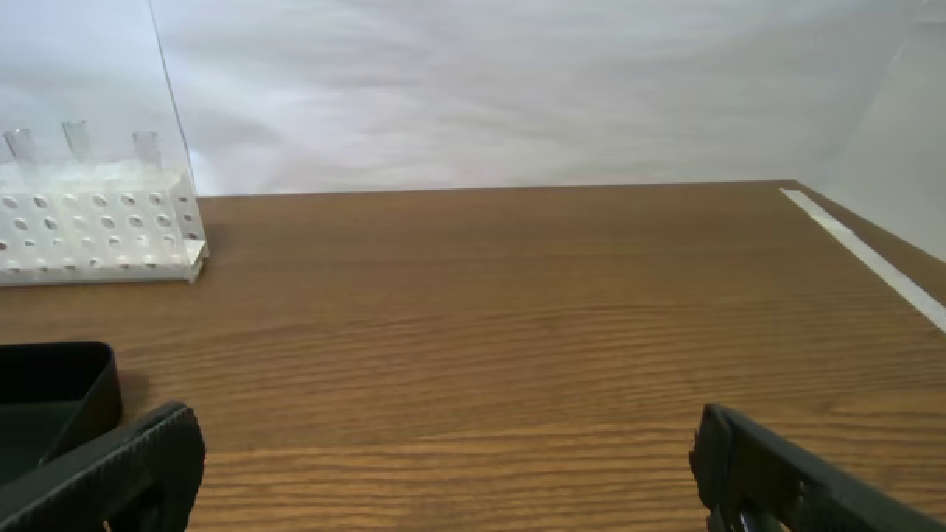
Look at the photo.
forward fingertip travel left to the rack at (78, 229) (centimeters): 28.2
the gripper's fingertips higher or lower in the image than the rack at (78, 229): lower
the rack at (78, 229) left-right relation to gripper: left
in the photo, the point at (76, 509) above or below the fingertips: below
